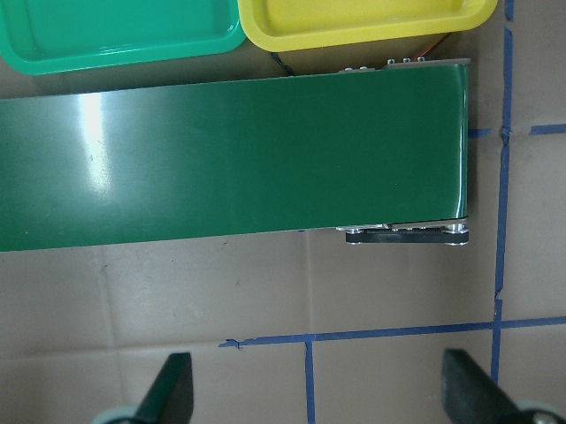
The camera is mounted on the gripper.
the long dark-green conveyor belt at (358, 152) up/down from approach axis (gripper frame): 94mm up.
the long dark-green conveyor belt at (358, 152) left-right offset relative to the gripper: 58mm to the right.
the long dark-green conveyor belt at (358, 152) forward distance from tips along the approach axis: 245mm.
